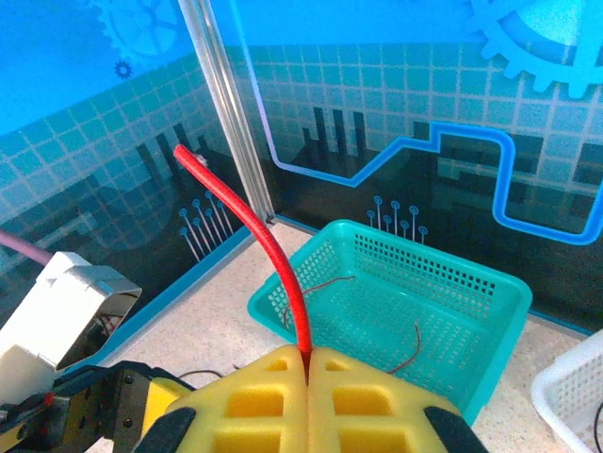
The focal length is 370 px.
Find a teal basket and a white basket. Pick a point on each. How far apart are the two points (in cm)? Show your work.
Teal basket: pixel (467, 307), depth ≈ 59.0 cm
White basket: pixel (568, 389), depth ≈ 42.9 cm
Offset across the image ≈ 7.9 cm
Depth offset = 59.0 - 42.9 = 16.1 cm
Straight-line distance = √(offset across the image² + depth offset²) = √(7.9² + 16.1²) = 17.9 cm
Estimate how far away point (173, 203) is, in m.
0.771
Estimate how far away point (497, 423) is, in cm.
48.0
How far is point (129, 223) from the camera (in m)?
0.709
